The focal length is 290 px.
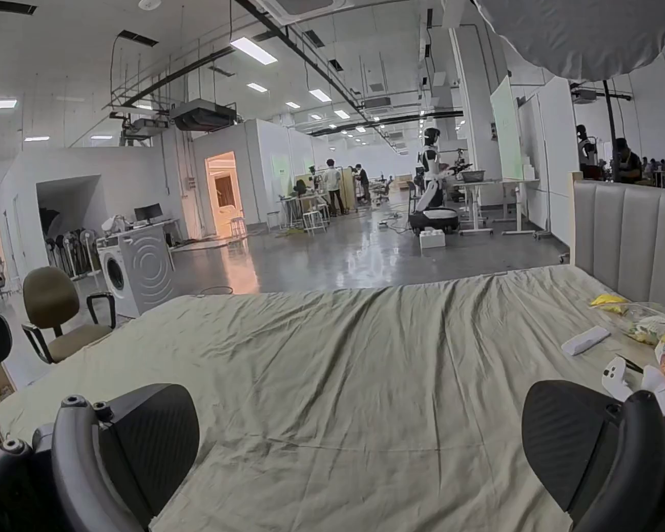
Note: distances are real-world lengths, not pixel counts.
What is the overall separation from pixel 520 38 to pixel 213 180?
813.1 centimetres

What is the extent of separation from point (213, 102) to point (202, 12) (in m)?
2.398

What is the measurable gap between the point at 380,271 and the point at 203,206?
646.1 centimetres

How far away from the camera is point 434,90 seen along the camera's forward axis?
6.206 meters

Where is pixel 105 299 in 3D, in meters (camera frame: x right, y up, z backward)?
(-1.376, -0.220, -1.421)

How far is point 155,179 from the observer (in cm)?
699.5

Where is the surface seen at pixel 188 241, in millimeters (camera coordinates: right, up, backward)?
(-3905, 618, -7307)

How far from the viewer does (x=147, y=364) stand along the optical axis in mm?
788

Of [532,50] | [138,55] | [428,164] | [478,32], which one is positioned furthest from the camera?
[138,55]

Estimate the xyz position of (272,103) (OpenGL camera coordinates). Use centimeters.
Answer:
(-179.1, 457.5, -734.6)

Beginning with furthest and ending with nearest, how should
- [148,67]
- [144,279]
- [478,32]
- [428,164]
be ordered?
[148,67]
[478,32]
[428,164]
[144,279]

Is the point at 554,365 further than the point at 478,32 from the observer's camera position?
No

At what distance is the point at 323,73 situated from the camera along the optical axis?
5.962 meters

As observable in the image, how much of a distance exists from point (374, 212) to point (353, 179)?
104.7cm

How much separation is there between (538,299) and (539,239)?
2.925 m

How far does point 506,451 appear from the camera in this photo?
0.349m

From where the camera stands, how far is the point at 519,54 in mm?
802

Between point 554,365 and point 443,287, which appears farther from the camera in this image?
point 443,287

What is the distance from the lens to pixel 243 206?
7524mm

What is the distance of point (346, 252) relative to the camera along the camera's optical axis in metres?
4.129

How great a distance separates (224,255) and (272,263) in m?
1.659

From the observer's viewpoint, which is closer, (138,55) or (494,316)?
(494,316)

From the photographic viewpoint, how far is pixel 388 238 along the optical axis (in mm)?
4503
